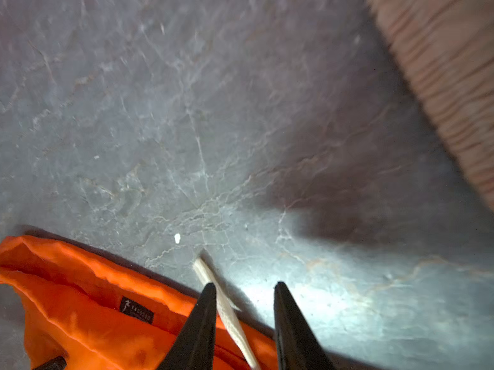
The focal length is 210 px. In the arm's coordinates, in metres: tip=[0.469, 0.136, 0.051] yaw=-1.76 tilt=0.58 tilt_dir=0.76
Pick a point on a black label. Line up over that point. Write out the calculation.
Black label: at (130, 308)
Going straight down, the gripper lands at: (267, 258)
Offset right in the image ≈ -0.117 m
Offset up in the image ≈ -0.066 m
Image right, in the arm's axes = (cos(yaw), sin(yaw)) = (cos(-1.76), sin(-1.76)) = (-0.188, -0.982)
Image up, in the arm's axes = (-sin(yaw), cos(yaw)) = (0.982, -0.188)
Move = offset right × image right + offset up × image up = -0.117 × (-0.188, -0.982) + (-0.066) × (0.982, -0.188) = (-0.043, 0.127) m
New position = tip + move = (0.469, 0.136) + (-0.043, 0.127) = (0.426, 0.263) m
Distance to move = √((-0.043)² + 0.127²) = 0.134 m
Lined up to begin with (within 0.02 m)? 0.134 ≥ 0.02, so no
